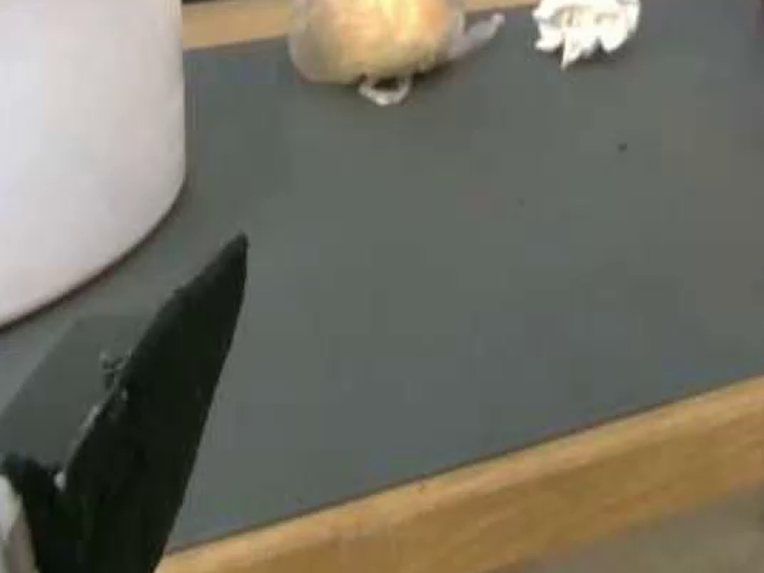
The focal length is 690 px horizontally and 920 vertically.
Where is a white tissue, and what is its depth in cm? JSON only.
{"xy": [586, 16], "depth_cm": 40.9}
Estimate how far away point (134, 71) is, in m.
0.229
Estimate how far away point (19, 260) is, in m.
0.207
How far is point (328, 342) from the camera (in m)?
0.209
